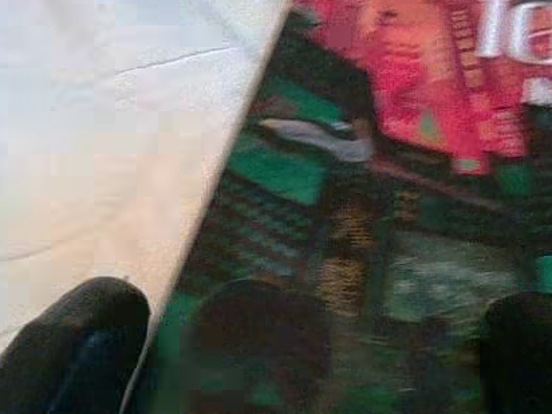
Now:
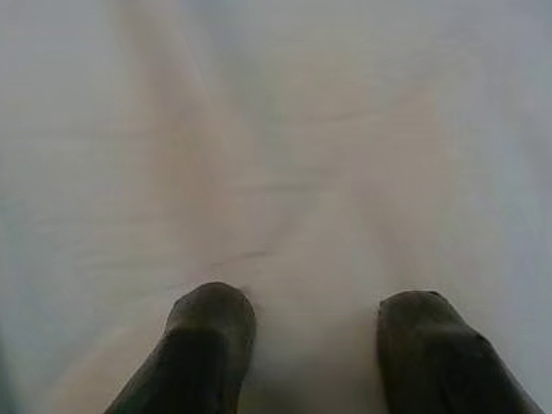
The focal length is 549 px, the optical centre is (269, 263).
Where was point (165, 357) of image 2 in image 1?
on the gripper
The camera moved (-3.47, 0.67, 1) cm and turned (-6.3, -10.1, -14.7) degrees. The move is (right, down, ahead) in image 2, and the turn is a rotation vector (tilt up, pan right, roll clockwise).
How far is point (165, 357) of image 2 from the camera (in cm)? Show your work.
In image 1: it moves with the camera, so can't triangulate
Estimated depth ≈ 7.3 cm
